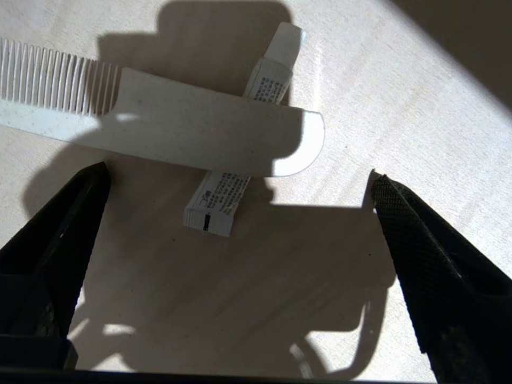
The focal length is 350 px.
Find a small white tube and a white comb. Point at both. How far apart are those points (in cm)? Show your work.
Small white tube: at (213, 206), depth ≈ 12.0 cm
White comb: at (49, 92), depth ≈ 11.0 cm
Difference in the image plane ≈ 6.4 cm
Depth difference = 12.0 − 11.0 = 1.0 cm
Straight-line distance = √(difference in the image plane² + depth difference²) = √(6.4² + 1.0²) = 6.5 cm
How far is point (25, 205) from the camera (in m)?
0.123
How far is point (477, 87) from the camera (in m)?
0.107
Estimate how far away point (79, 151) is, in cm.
11.7
